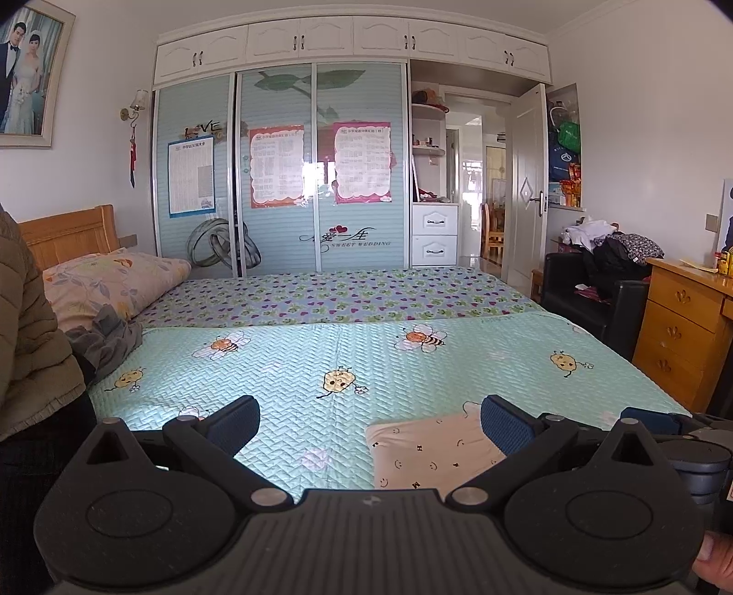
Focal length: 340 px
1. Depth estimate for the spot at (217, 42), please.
1.90 m.
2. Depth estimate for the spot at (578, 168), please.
2.21 m.
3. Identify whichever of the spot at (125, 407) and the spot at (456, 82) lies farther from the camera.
The spot at (456, 82).
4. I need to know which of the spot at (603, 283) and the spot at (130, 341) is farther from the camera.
The spot at (603, 283).
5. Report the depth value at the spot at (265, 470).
0.50 m.
